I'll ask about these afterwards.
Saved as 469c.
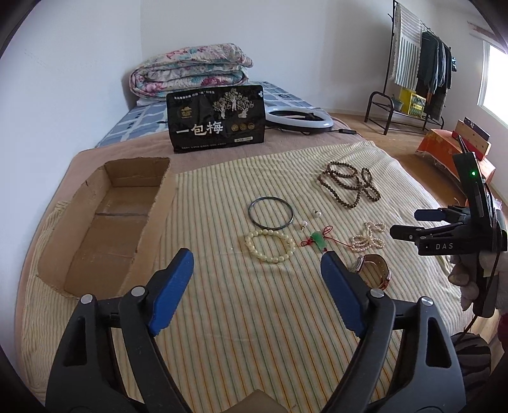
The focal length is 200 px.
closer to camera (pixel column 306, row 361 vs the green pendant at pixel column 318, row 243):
pixel column 306, row 361
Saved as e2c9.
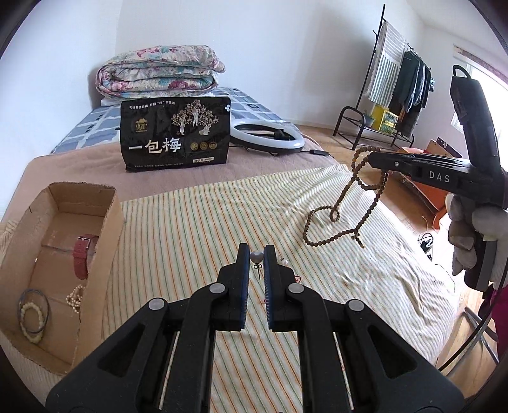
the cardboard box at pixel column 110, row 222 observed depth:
19 centimeters
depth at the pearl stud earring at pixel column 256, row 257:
13 centimeters
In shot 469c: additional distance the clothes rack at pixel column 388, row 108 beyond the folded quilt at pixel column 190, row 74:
51 centimeters
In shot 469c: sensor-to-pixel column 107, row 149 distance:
47 centimeters
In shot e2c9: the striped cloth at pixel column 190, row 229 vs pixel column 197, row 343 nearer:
pixel column 197, row 343
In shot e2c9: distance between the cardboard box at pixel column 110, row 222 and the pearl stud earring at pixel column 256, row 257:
19 centimeters
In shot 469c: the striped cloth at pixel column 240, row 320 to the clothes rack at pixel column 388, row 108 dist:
212 centimeters
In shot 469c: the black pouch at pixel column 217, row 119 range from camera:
43 centimeters
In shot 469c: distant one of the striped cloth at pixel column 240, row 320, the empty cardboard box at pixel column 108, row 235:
the empty cardboard box
